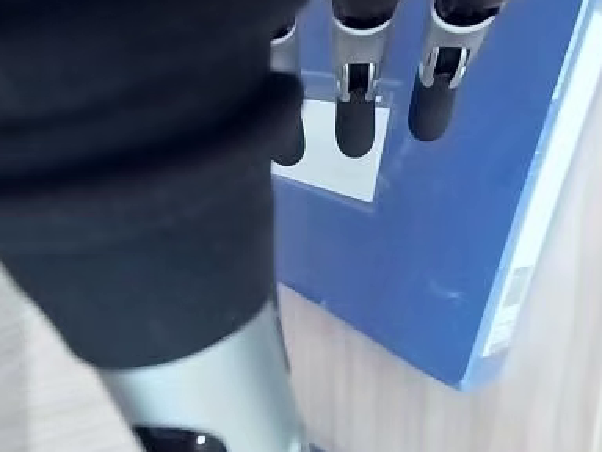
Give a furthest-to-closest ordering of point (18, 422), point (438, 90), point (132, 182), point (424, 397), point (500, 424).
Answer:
point (18, 422), point (424, 397), point (500, 424), point (438, 90), point (132, 182)

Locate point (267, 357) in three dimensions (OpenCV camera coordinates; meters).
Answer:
(-0.005, 0.018, 0.066)

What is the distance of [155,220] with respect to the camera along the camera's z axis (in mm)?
50

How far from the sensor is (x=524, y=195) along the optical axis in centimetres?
16.1

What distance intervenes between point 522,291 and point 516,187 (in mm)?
40

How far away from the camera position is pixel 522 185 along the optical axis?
0.16 meters

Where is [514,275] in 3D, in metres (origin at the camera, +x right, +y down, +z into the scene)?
(0.077, 0.018, 0.169)

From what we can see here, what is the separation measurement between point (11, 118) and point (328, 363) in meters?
0.28

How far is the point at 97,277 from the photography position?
52 millimetres

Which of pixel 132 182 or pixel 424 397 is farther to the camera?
pixel 424 397

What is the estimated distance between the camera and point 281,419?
69mm

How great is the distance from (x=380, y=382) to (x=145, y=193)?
0.808ft

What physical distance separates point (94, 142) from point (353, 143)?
14.8 cm

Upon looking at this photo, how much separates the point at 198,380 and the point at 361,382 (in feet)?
0.78

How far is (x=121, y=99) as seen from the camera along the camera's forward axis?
4.6cm

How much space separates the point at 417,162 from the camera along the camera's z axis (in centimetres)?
19.3

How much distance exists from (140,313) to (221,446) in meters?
0.02

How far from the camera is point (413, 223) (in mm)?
192

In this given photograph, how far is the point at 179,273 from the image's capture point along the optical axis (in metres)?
0.05

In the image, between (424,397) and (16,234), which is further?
(424,397)

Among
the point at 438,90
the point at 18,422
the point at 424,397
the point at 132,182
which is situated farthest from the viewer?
the point at 18,422

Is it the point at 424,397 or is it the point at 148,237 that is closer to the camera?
the point at 148,237

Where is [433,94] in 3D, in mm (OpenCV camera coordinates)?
(42, -42, 155)
